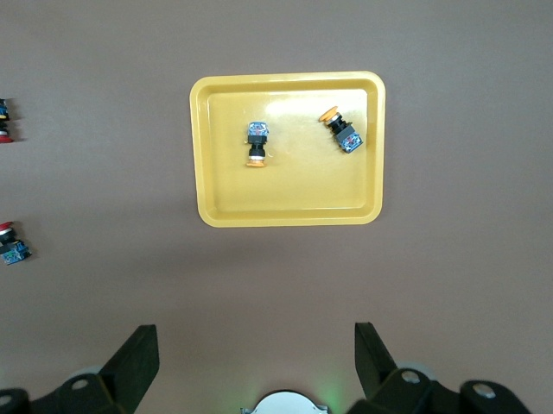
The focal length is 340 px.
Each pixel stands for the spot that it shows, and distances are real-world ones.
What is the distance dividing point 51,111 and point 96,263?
300mm

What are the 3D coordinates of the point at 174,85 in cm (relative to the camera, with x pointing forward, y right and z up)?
(59.2, -18.4, 21.8)

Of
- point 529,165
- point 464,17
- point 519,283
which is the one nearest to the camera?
point 464,17

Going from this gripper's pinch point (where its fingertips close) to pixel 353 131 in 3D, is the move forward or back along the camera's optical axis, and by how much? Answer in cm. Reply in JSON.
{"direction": "forward", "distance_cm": 40.3}

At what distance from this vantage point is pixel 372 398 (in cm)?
9.3

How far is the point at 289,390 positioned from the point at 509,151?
2.093 feet

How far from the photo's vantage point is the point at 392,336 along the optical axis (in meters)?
0.674

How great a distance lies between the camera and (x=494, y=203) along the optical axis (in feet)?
2.007

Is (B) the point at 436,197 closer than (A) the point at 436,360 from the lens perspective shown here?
Yes

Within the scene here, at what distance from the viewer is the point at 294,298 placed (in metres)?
0.666

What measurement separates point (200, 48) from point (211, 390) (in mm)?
686

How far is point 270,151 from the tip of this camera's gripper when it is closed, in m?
0.475

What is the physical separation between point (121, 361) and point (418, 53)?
2.042 feet

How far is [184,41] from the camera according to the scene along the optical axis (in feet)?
1.890

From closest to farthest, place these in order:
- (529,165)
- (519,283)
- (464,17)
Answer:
(464,17) → (529,165) → (519,283)

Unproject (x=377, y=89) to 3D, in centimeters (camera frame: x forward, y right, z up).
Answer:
(55.8, 16.5, 20.0)

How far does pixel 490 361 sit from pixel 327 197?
0.483m

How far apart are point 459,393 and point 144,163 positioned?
24.40 inches

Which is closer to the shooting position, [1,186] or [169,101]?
[169,101]

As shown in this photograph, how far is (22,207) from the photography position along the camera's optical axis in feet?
2.128

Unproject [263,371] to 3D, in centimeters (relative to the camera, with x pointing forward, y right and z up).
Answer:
(70.2, -3.3, -34.5)

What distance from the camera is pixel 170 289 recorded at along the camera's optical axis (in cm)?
67.3

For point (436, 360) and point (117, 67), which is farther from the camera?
point (436, 360)

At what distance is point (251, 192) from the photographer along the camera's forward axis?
2.058 feet

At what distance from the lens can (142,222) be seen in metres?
0.646

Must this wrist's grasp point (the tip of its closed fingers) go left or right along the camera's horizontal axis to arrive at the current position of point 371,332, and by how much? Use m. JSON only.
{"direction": "right", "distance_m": 0.049}

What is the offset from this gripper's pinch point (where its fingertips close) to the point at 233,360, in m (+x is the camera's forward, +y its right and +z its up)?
(0.536, -0.083, -0.260)
